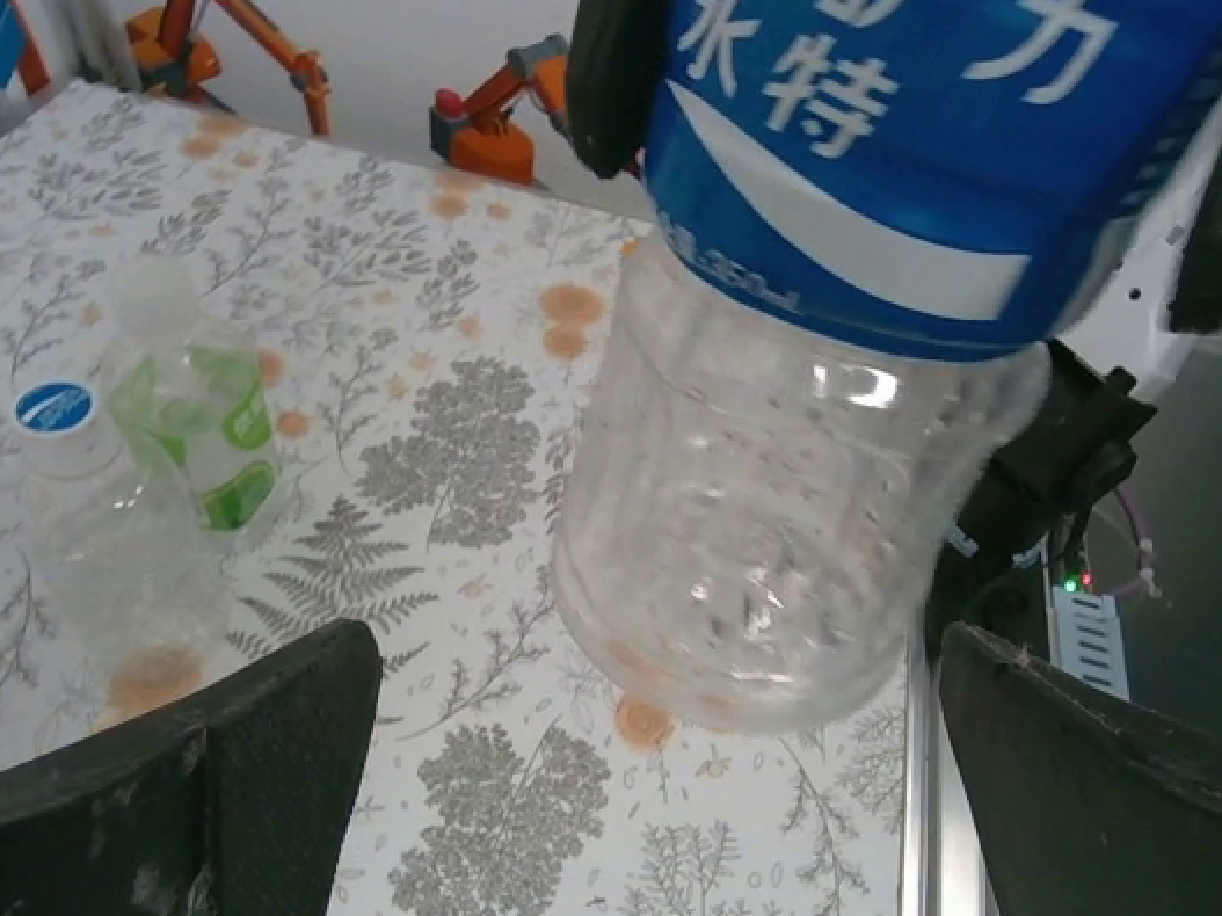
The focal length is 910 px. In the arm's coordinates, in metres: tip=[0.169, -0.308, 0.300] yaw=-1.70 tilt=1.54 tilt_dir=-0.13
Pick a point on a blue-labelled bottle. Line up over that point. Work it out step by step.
Blue-labelled bottle: at (905, 163)
Going straight down, the gripper lands at: (655, 640)
Gap right in the image ≈ 0.014 m
Gap up in the image ≈ 0.002 m
Image right, in the arm's axes = (cos(yaw), sin(yaw)) = (cos(-1.70), sin(-1.70)) = (-0.129, -0.992)
Image up, in the arm's axes = (-sin(yaw), cos(yaw)) = (0.992, -0.129)
Move = gap right · image right + gap up · image up = 0.014 · (-0.129, -0.992) + 0.002 · (0.992, -0.129) = (0.000, -0.014) m
Goal = tip + move = (0.169, -0.308) + (0.000, -0.014) = (0.169, -0.322) m
Distance to move = √(0.000² + (-0.014)²) = 0.014 m
Lined up before the move (within 0.02 m)? 0.014 < 0.02, so yes
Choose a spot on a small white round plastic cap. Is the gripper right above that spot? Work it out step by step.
Small white round plastic cap: at (154, 297)
Going straight down, the gripper lands at: (655, 640)
Gap right in the image ≈ -0.203 m
Gap up in the image ≈ 0.233 m
Image right, in the arm's axes = (cos(yaw), sin(yaw)) = (cos(-1.70), sin(-1.70)) = (-0.129, -0.992)
Image up, in the arm's axes = (-sin(yaw), cos(yaw)) = (0.992, -0.129)
Move = gap right · image right + gap up · image up = -0.203 · (-0.129, -0.992) + 0.233 · (0.992, -0.129) = (0.257, 0.171) m
Goal = tip + move = (0.169, -0.308) + (0.257, 0.171) = (0.426, -0.137) m
Distance to move = √(0.257² + 0.171²) = 0.309 m
Lined up (within 0.02 m)? 0.309 ≥ 0.02, so no
